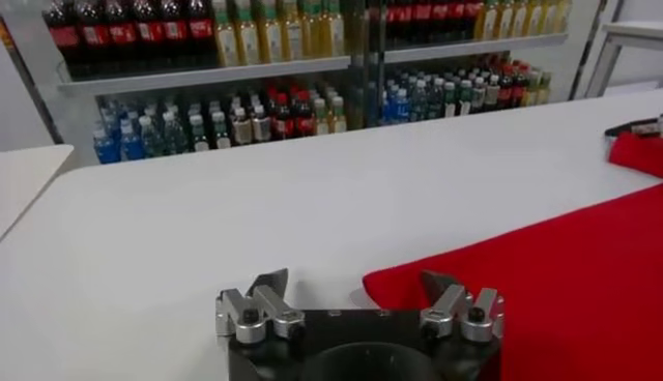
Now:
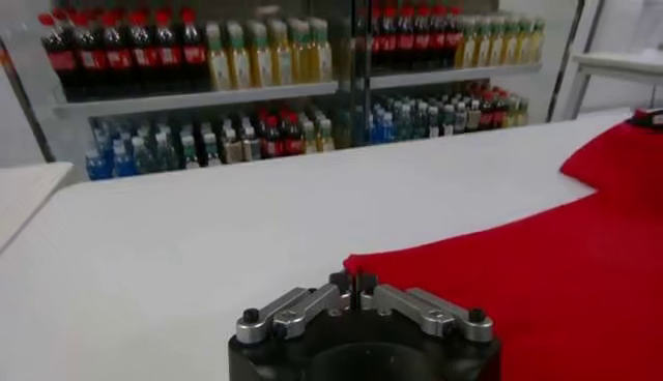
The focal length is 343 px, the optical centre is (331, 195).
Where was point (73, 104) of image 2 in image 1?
[77, 82]
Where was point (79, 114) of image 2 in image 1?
[84, 93]
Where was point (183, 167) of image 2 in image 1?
[192, 147]
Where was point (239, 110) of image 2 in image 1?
[248, 87]
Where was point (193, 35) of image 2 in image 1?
[198, 7]
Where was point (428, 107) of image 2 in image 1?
[444, 82]
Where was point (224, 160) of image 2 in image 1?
[233, 140]
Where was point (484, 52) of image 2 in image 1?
[506, 22]
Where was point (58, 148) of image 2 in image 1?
[65, 128]
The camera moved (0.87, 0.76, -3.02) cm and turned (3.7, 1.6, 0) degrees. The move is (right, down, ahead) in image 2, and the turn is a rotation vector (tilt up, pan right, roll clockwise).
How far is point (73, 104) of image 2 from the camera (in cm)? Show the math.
In image 1: (77, 82)
Lens distortion: small
With the camera's turn undone = (77, 82) rotated by (-3.7, -1.6, 0) degrees = (67, 104)
Disparity in x = 67 - 73 = -6 px, too small to triangulate
Estimated depth: about 100.3 cm
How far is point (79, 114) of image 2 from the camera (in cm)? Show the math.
In image 1: (84, 93)
Lens distortion: small
With the camera's turn undone = (84, 93) rotated by (-3.7, -1.6, 0) degrees = (74, 115)
Disparity in x = 74 - 79 = -5 px, too small to triangulate
Estimated depth: about 101.6 cm
